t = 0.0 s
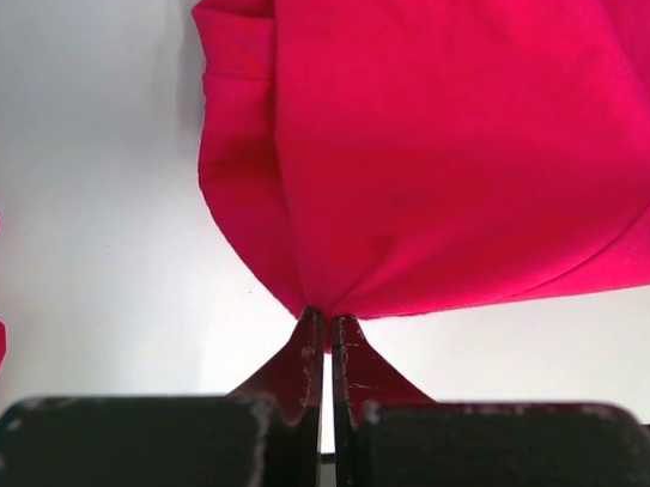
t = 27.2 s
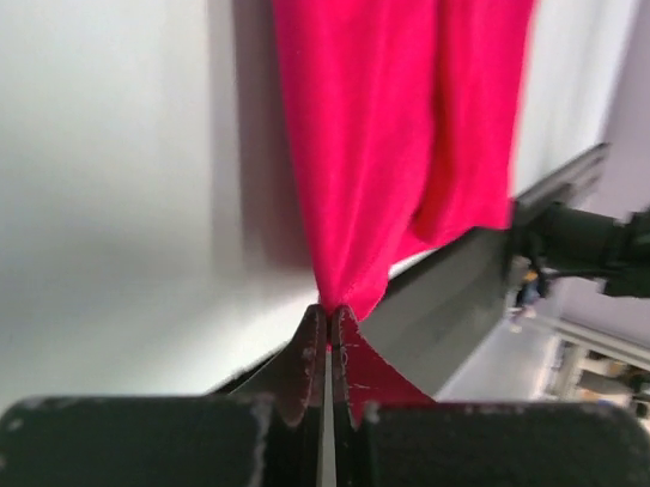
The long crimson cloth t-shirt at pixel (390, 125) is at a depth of 18.2 cm.
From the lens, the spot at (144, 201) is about 12.0 cm away.
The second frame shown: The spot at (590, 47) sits 43.8 cm from the camera.
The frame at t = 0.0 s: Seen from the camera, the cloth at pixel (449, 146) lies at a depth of 18.6 cm.
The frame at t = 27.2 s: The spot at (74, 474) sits 3.1 cm from the camera.
